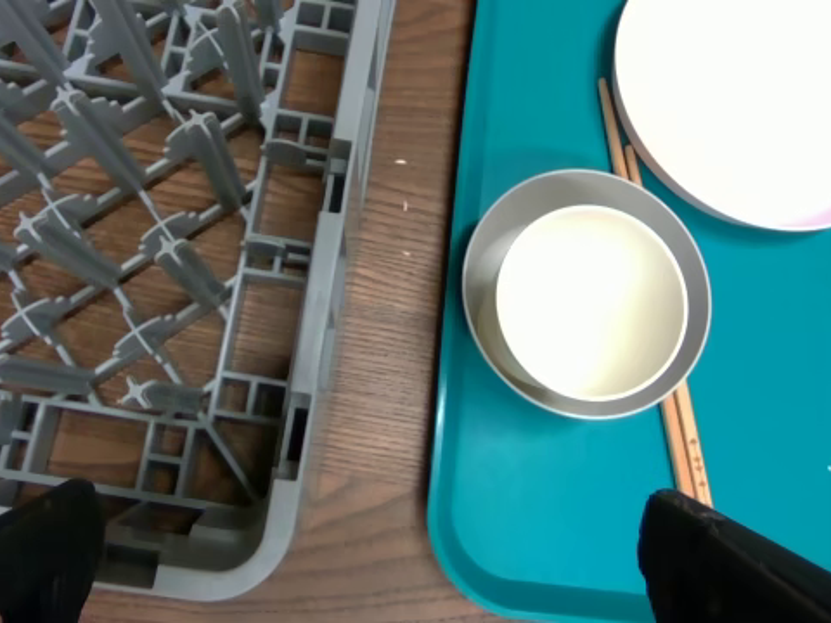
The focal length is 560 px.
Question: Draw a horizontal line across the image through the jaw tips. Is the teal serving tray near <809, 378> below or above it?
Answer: Above.

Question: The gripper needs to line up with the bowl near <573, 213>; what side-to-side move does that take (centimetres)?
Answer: Right: 8 cm.

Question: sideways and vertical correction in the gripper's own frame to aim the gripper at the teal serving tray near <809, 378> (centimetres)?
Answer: Right: 25 cm / down: 10 cm.

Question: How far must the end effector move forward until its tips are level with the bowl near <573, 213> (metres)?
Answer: 0.15 m.

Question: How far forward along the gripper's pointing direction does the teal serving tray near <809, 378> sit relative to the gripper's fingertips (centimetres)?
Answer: 20 cm.

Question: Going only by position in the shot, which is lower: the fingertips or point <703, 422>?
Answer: The fingertips.

